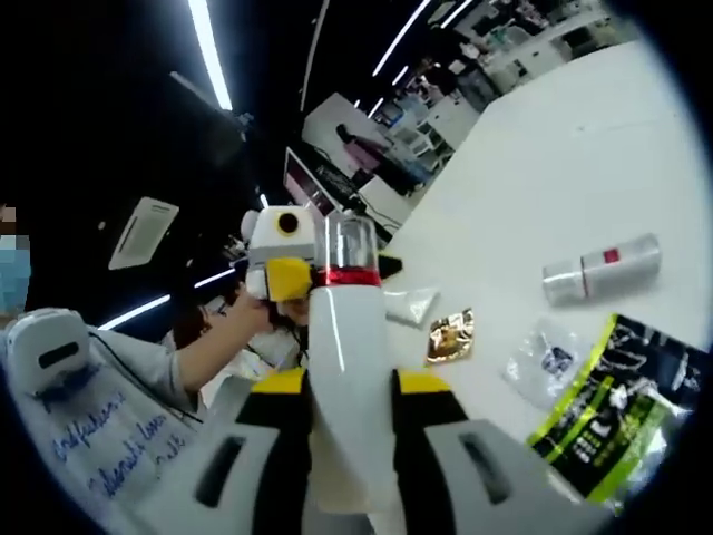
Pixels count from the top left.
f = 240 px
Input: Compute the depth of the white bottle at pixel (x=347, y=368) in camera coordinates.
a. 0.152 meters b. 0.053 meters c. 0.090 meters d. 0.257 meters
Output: c
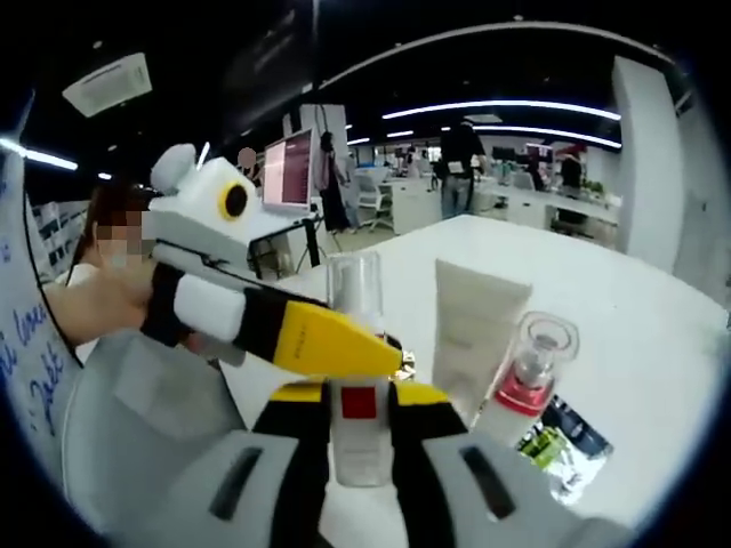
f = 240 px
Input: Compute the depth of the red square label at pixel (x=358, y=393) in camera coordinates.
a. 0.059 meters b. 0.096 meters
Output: b
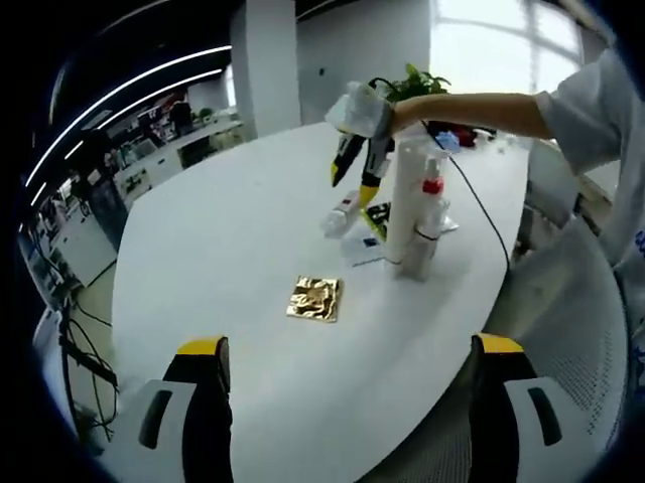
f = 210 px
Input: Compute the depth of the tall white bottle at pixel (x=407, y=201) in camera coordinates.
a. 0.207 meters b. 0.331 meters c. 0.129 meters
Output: a
